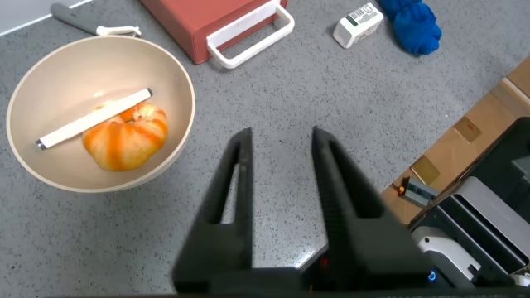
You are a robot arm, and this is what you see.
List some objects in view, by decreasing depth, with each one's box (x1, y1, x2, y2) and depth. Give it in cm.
- blue crumpled object: [379, 0, 442, 55]; 47.8 cm
- small white box: [333, 2, 383, 48]; 46.6 cm
- red box: [142, 0, 277, 64]; 37.4 cm
- beige bowl: [7, 36, 195, 193]; 34.3 cm
- white marker: [36, 88, 152, 150]; 32.5 cm

